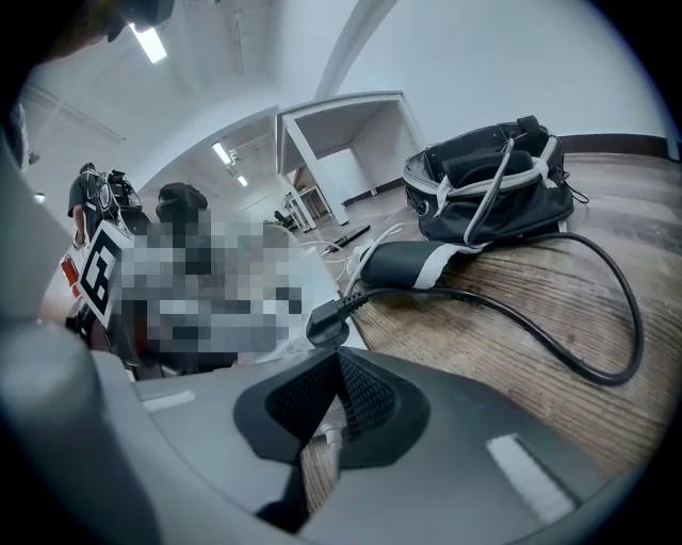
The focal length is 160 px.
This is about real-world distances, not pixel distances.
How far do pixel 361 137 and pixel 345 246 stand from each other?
5.775 ft

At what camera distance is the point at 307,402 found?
0.071 meters

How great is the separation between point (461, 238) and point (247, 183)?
6.315 meters

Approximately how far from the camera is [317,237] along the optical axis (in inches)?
40.64

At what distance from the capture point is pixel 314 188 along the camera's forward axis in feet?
12.279

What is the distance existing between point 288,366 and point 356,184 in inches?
101.62

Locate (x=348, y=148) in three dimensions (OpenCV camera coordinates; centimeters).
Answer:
(11.2, -152.3, 172.8)

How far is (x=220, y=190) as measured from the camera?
4.398 meters

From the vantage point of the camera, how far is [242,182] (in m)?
4.601

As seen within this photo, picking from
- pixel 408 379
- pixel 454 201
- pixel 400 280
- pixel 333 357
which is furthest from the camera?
pixel 454 201

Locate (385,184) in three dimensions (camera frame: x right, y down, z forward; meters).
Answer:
(0.542, -1.026, 1.759)

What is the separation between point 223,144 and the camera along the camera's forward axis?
2.839 meters

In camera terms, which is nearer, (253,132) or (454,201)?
(454,201)

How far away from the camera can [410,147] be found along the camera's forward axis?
1.158m

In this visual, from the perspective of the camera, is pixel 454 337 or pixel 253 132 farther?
pixel 253 132

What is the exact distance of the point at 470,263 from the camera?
165 millimetres

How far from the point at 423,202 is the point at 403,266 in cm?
19.9

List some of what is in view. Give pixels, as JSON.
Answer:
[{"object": "thin white cable", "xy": [327, 434]}]
